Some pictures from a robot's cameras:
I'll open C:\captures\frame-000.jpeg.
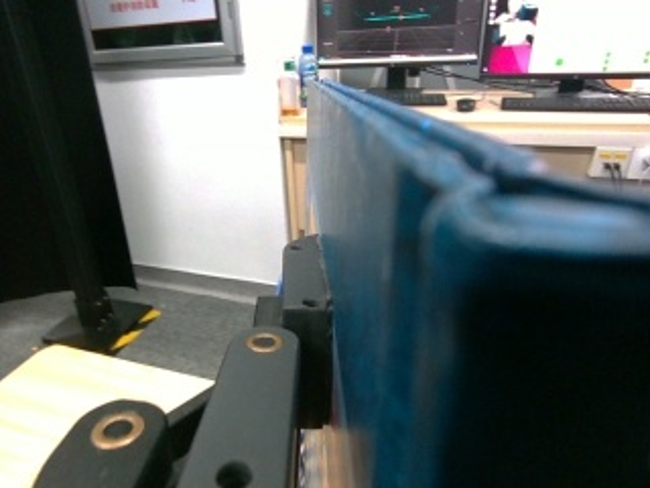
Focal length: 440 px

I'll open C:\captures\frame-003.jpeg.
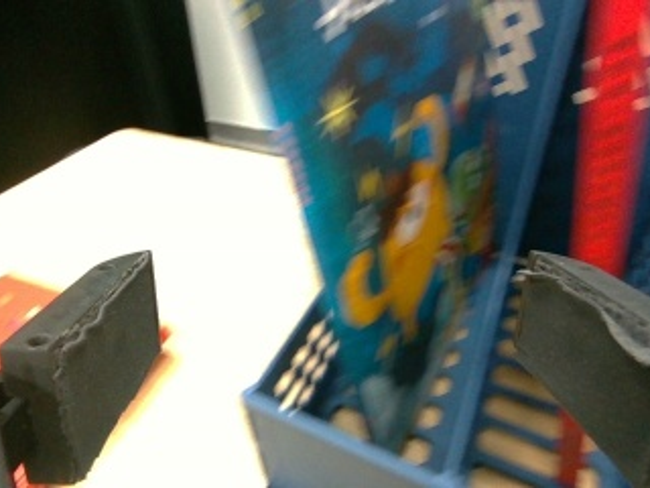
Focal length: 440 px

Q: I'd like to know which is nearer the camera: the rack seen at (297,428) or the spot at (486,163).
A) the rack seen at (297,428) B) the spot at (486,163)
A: A
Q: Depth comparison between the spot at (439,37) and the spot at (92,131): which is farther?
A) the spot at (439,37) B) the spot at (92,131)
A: B
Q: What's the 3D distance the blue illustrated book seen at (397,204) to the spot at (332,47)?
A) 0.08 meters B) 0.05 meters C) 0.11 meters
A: A
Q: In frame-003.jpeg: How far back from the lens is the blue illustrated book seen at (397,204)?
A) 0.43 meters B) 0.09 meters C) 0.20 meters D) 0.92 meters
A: C
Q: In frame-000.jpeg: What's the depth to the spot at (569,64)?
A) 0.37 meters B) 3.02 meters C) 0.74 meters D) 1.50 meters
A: D
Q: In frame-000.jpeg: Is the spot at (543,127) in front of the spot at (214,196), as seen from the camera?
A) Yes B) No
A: A
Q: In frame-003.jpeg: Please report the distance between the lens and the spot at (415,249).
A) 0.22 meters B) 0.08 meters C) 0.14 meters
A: A
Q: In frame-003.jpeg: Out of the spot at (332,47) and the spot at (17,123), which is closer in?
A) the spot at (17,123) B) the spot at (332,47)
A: B
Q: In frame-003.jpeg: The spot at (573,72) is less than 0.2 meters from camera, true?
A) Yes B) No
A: B
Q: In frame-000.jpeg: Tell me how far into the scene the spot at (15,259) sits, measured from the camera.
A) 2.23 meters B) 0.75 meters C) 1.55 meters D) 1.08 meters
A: C
